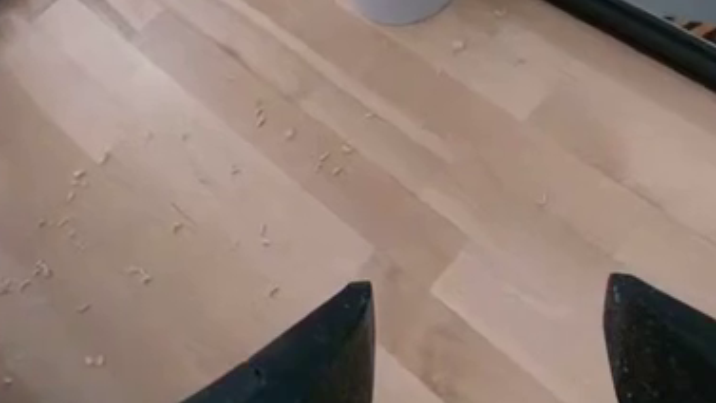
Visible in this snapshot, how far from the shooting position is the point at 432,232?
43.2 cm

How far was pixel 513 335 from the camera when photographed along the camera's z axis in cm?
38.8

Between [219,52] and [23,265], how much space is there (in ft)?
0.762

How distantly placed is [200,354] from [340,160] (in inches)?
6.75

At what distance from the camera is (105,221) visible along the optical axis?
0.509m

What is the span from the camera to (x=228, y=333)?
0.442m

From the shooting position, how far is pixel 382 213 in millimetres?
449

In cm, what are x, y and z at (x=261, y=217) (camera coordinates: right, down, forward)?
(-7.1, 1.2, 47.4)

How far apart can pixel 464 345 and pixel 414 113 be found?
0.183m

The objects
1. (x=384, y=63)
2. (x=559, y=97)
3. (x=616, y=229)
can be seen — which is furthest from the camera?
(x=384, y=63)

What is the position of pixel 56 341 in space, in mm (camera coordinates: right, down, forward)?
(-219, 102, 475)

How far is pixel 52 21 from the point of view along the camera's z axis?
623 millimetres

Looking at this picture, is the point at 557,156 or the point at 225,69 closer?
the point at 557,156

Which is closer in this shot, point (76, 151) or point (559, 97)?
point (559, 97)

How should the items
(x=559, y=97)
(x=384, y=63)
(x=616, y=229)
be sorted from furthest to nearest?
(x=384, y=63) > (x=559, y=97) > (x=616, y=229)

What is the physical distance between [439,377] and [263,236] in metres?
0.168

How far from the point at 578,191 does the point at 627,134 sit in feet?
0.188

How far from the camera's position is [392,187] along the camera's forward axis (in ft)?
1.495

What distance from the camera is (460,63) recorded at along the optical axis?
484 millimetres

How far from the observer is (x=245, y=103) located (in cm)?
52.3

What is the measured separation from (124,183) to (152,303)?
11.0 centimetres

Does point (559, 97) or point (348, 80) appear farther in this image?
point (348, 80)

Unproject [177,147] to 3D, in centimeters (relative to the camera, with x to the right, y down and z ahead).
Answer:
(-14.5, -4.4, 52.2)
